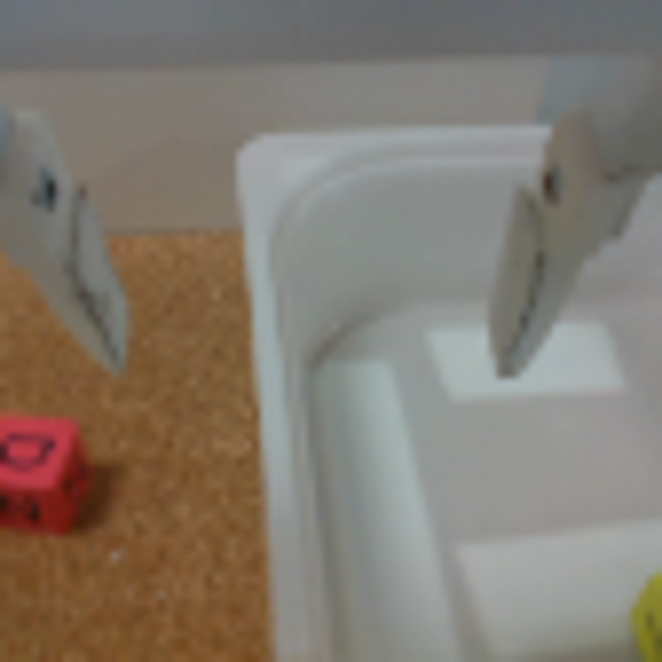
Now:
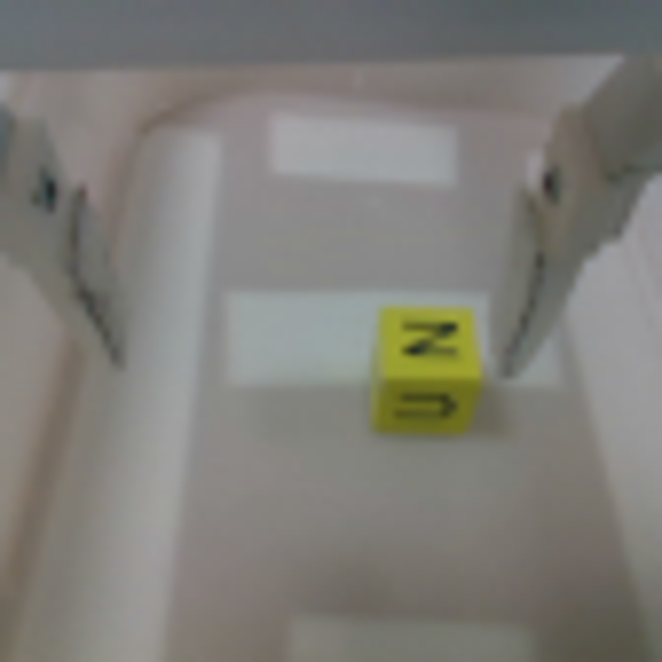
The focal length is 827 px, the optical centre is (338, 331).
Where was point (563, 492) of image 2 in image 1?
out of view
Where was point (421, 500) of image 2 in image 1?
out of view
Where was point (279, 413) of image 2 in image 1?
out of view
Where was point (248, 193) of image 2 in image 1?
[438, 426]
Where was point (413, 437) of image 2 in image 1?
out of view
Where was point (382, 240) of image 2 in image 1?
[583, 465]
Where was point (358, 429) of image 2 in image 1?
out of view
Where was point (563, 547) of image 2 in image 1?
out of view
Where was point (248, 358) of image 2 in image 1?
[505, 626]
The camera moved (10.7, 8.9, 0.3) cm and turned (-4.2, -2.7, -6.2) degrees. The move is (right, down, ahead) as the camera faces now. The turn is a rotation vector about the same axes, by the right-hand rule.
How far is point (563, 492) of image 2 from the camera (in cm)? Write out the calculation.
In image 1: out of view, so can't triangulate
Estimated depth ~ 30.4 cm
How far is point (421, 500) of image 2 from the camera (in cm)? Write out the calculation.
In image 1: out of view, so can't triangulate
Estimated depth ~ 29.7 cm
